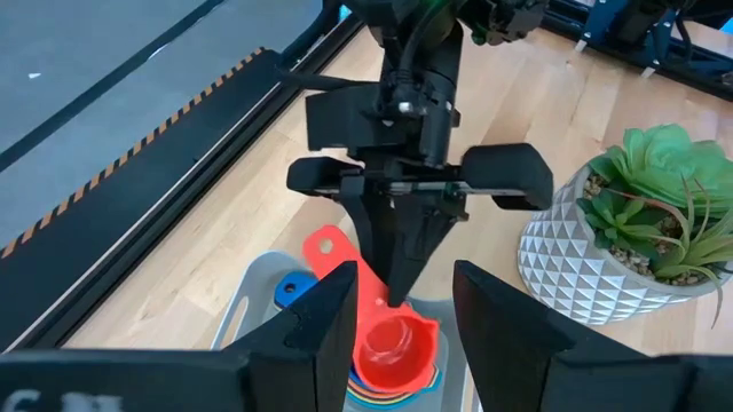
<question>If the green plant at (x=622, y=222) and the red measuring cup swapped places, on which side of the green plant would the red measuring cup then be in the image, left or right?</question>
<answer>right</answer>
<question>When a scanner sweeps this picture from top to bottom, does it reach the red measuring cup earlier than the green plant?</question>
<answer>no</answer>
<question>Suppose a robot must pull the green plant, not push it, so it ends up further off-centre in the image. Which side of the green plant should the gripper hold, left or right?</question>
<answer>right</answer>
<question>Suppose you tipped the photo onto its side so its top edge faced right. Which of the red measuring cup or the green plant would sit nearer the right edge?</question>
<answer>the green plant</answer>
